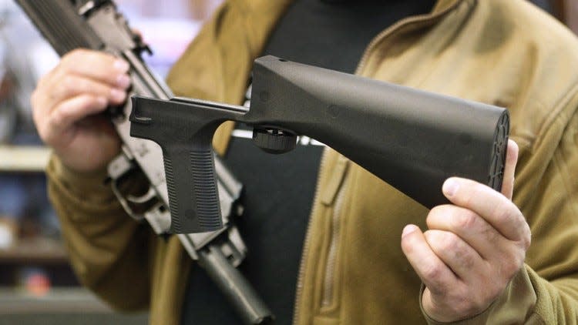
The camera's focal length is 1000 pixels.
How broad is the textured grip panel at (192, 189)?
1: 2.4 centimetres
2: 4.7 centimetres
=> 2: 4.7 centimetres
Give me the longest visible dimension of the textured grip panel at (192, 189).
1: 8.7 centimetres
2: 19.2 centimetres
=> 1: 8.7 centimetres
How distant is the jacket zipper at (325, 153) from the textured grip panel at (192, 189)?
1: 29.7 centimetres
2: 17.0 centimetres
3: 51.9 centimetres
4: 9.7 centimetres
=> 2: 17.0 centimetres
Checking: how far is the jacket zipper at (325, 153) from my camera right now?
1: 10.5 centimetres
2: 108.7 centimetres
3: 22.9 centimetres
4: 49.9 centimetres
=> 2: 108.7 centimetres
